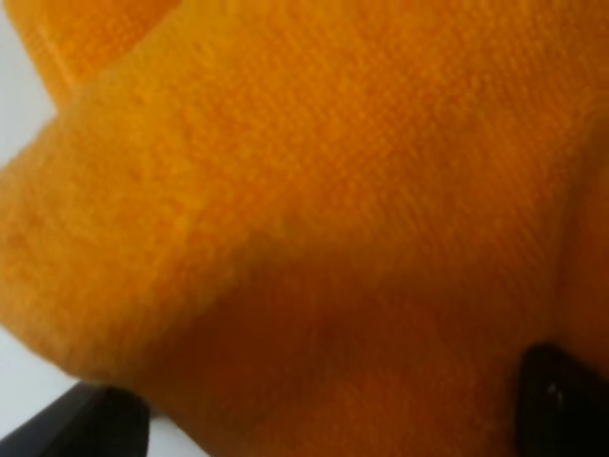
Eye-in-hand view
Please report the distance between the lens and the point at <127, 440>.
About 111 millimeters
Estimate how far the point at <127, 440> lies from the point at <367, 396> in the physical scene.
About 46 millimeters
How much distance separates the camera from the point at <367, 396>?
About 109 millimeters
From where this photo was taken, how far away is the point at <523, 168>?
About 100 millimeters
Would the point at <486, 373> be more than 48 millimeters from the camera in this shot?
Yes
